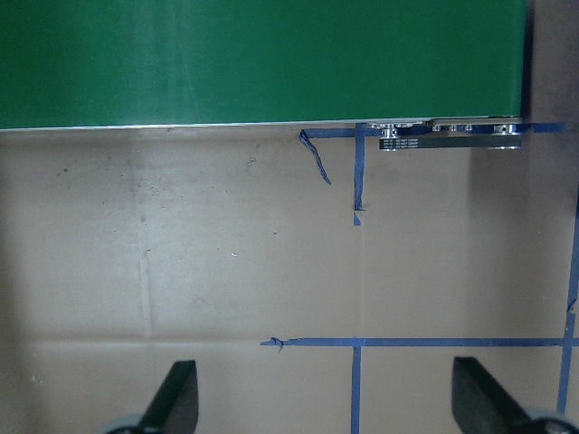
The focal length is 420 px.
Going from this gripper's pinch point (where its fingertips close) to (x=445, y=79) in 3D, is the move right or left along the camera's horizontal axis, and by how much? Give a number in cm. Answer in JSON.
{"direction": "right", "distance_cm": 12.5}

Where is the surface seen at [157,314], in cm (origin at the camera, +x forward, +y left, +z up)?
(49.8, 15.8, -11.5)

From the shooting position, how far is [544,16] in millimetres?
423

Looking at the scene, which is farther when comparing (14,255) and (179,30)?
(14,255)

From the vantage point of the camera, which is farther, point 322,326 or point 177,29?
point 322,326

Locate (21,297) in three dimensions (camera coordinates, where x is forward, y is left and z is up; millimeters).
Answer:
(504, 325, -96)

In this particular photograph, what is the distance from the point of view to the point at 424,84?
37.3 cm

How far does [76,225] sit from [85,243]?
2.3 cm

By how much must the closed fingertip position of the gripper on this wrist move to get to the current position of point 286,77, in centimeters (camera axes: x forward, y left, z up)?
(21.8, 1.6, 18.3)

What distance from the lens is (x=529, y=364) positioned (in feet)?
1.588

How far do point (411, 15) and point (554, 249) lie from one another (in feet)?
0.971

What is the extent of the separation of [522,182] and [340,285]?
0.226 meters

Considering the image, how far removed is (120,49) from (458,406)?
0.387 m

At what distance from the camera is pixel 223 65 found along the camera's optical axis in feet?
1.244

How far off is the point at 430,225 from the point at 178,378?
386mm

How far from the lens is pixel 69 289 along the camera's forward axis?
1.637ft

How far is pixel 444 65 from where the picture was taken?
1.215 feet

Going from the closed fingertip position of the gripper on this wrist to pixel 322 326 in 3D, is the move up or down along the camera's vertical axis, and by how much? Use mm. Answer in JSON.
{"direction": "down", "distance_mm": 70}

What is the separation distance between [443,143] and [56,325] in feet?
1.589

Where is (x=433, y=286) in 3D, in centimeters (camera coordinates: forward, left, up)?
(47.5, -16.1, -7.8)

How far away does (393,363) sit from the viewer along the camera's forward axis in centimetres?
49.2

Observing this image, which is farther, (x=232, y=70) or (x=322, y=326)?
(x=322, y=326)

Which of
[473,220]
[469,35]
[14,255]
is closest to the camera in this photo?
[469,35]

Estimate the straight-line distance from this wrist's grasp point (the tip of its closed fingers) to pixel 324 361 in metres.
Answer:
0.356

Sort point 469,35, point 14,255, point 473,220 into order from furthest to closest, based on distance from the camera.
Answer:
1. point 14,255
2. point 473,220
3. point 469,35

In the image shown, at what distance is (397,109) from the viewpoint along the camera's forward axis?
1.237 ft

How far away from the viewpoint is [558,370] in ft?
1.585
